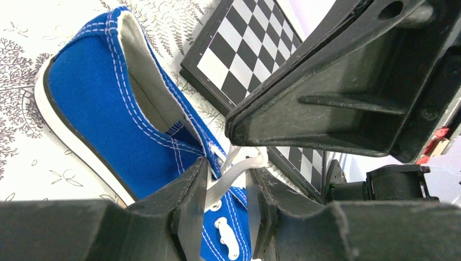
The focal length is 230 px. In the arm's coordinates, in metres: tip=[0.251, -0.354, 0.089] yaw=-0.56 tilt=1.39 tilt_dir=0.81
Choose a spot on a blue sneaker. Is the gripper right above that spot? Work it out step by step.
Blue sneaker: at (116, 109)
Spot straight below the gripper: (228, 162)
Offset right in the image ≈ -0.066 m
Offset up in the image ≈ 0.020 m
Image right, in the arm's axes = (cos(yaw), sin(yaw)) = (cos(-0.56), sin(-0.56)) = (0.847, -0.531)
Image up, in the arm's axes = (-sin(yaw), cos(yaw)) = (0.531, 0.847)
Move = offset right * image right + offset up * image up = -0.066 * (0.847, -0.531) + 0.020 * (0.531, 0.847) = (-0.045, 0.052) m
New position = tip + move = (0.251, -0.354) + (-0.045, 0.052) = (0.206, -0.302) m
Distance to move = sqrt((-0.045)^2 + 0.052^2) = 0.069 m
Lined up (within 0.02 m)? 0.069 >= 0.02, so no
